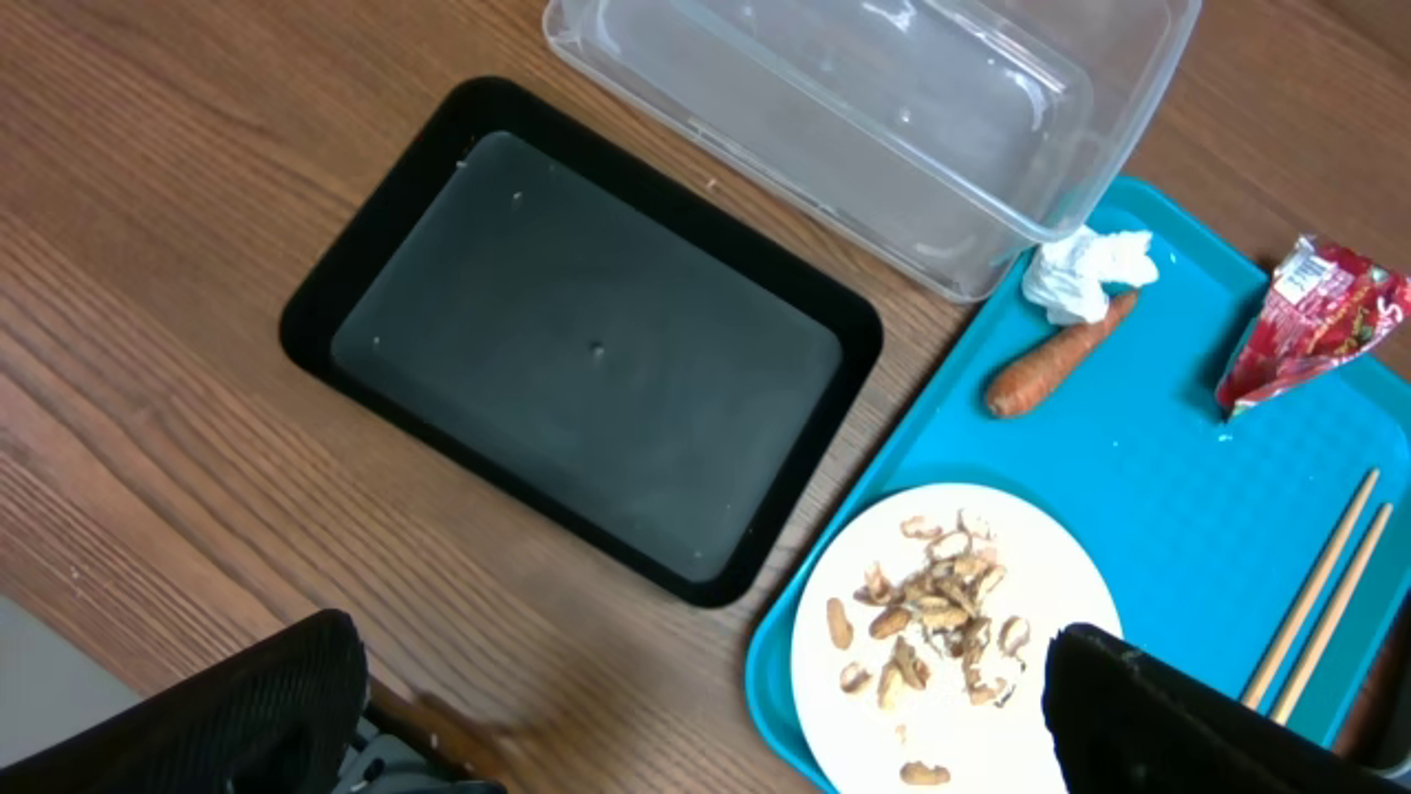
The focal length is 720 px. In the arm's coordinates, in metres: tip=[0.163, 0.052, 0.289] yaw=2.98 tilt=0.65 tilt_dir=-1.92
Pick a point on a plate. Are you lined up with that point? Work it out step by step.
Plate: at (993, 742)
Going straight down, the gripper lands at: (623, 560)
Gap right in the image ≈ 0.202 m
Gap up in the image ≈ -0.095 m
Image right, in the arm's axes = (cos(yaw), sin(yaw)) = (cos(2.98), sin(2.98)) = (-0.987, 0.161)
Image up, in the arm's axes = (-sin(yaw), cos(yaw)) = (-0.161, -0.987)
Move = gap right × image right + gap up × image up = 0.202 × (-0.987, 0.161) + (-0.095) × (-0.161, -0.987) = (-0.184, 0.126) m
New position = tip + move = (0.163, 0.052) + (-0.184, 0.126) = (-0.021, 0.178) m
Length of the move = √((-0.184)² + 0.126²) = 0.223 m
Lined up (within 0.02 m)? 0.223 ≥ 0.02, so no
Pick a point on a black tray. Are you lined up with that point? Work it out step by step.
Black tray: at (541, 307)
Going straight down, the gripper lands at: (623, 560)
Gap right in the image ≈ -0.050 m
Gap up in the image ≈ 0.137 m
Image right, in the arm's axes = (cos(yaw), sin(yaw)) = (cos(2.98), sin(2.98)) = (-0.987, 0.161)
Image up, in the arm's axes = (-sin(yaw), cos(yaw)) = (-0.161, -0.987)
Move = gap right × image right + gap up × image up = -0.050 × (-0.987, 0.161) + 0.137 × (-0.161, -0.987) = (0.027, -0.143) m
New position = tip + move = (0.163, 0.052) + (0.027, -0.143) = (0.190, -0.091) m
Length of the move = √(0.027² + (-0.143)²) = 0.146 m
Lined up (within 0.02 m)? 0.146 ≥ 0.02, so no
